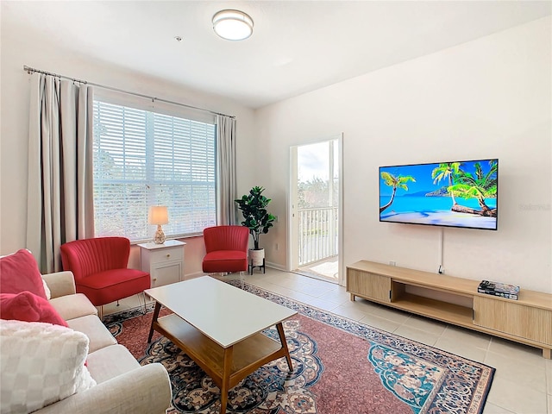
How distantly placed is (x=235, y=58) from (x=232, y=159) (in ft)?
5.64

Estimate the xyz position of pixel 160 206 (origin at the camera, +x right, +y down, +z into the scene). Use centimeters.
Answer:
(-145, -1, 343)

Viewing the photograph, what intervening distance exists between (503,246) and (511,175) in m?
0.66

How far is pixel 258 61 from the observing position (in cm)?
305

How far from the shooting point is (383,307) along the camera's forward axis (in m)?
3.03

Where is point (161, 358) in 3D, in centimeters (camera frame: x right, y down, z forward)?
(-88, 116, 209)

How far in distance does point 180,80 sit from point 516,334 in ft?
14.4

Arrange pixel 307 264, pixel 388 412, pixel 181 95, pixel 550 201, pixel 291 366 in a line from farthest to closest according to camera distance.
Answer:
pixel 307 264, pixel 181 95, pixel 550 201, pixel 291 366, pixel 388 412

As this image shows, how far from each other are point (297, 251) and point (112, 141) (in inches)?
121

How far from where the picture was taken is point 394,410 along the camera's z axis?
1598 millimetres

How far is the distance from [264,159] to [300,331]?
303cm

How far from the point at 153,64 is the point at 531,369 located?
443cm

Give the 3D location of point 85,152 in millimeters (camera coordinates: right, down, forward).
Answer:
(-2102, -605, 3014)

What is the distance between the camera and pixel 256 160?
4914mm

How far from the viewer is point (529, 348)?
2.20 meters

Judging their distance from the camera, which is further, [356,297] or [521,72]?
[356,297]

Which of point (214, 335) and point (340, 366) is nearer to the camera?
point (214, 335)

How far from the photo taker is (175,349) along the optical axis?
7.25 feet

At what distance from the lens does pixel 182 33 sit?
250cm

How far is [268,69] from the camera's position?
3.26m

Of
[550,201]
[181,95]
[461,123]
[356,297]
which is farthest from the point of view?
[181,95]

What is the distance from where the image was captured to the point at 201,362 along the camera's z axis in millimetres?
1728

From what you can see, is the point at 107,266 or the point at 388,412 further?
the point at 107,266
